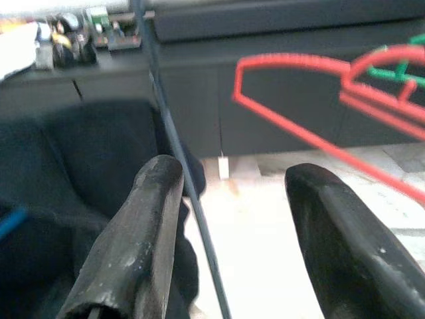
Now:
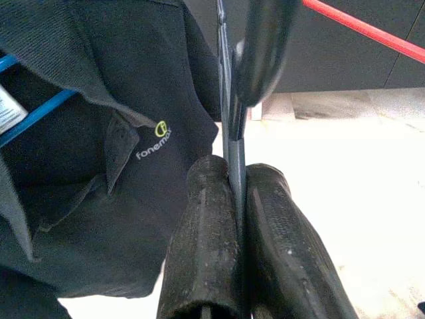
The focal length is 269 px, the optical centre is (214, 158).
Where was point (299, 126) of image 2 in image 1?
[265, 183]
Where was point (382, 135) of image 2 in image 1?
hidden
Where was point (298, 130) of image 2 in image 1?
[264, 187]
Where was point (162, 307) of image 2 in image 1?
on the gripper
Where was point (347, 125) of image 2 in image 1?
hidden
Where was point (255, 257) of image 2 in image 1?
on the gripper
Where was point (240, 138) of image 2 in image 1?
moved
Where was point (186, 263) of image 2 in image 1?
on the gripper
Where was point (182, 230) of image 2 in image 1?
on the gripper
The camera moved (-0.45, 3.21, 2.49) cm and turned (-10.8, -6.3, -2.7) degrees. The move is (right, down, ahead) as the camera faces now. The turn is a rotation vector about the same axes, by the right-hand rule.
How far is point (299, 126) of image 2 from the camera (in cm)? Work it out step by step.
Same point in image 1: (265, 183)
Lens distortion: small
With the camera's turn undone = (265, 183) rotated by (10.8, 6.3, 2.7) degrees = (296, 135)
Parallax in y = 135 - 126 = 9 px, too small to triangulate
Depth ≈ 105.0 cm
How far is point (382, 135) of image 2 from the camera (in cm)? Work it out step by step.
Same point in image 1: hidden, so can't triangulate
Depth ≈ 97.8 cm
